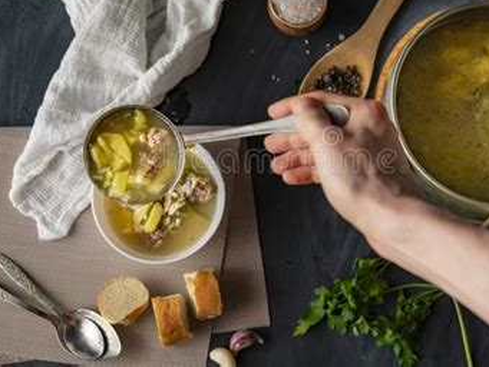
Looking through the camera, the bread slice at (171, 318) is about 48.3 in away.
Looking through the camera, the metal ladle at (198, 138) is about 46.5 in away.
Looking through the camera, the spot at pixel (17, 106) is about 51.3 in away.
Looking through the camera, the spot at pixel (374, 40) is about 50.1 in away.
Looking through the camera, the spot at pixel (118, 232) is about 48.8 in away.
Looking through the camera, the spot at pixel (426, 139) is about 46.3 in away.
